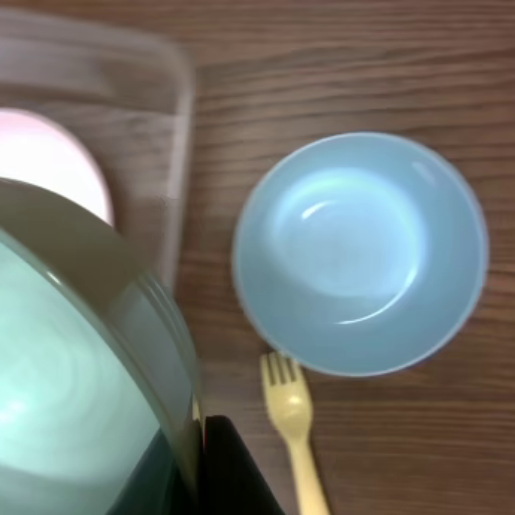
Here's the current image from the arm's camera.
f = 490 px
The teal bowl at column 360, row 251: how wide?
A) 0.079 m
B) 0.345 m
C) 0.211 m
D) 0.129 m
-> D
